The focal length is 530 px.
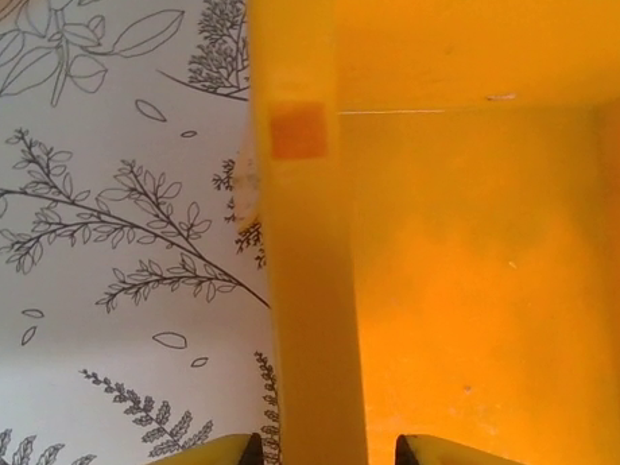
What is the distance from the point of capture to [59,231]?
5.23 inches

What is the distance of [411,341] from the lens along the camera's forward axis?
5.62 inches

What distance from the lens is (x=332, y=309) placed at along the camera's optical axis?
63mm

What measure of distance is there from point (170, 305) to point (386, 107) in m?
0.08

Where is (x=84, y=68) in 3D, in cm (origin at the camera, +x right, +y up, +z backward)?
(-5.8, 4.2, -13.8)

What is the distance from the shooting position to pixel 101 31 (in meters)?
0.14

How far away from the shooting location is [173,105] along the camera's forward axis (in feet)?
0.46

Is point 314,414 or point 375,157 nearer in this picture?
point 314,414

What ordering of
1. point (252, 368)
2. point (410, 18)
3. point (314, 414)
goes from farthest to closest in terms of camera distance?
point (252, 368) → point (410, 18) → point (314, 414)

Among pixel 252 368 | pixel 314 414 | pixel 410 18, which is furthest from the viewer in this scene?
pixel 252 368

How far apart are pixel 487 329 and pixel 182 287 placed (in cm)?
8.5

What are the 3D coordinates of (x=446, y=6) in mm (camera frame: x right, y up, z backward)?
(26, 43, -101)

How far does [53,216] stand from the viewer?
13.3 centimetres

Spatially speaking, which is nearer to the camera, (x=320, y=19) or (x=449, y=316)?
(x=320, y=19)

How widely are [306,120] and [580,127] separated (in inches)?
4.93

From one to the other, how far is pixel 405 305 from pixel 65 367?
9.0cm

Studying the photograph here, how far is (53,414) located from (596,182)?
164 mm

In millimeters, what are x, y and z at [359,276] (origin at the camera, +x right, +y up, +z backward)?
(13, -12, -141)

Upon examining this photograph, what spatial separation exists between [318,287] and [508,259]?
0.10 meters

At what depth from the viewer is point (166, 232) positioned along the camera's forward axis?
137 millimetres

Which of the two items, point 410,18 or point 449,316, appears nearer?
point 410,18

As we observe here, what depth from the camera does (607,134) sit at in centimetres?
15.6

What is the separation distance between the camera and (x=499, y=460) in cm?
7.5
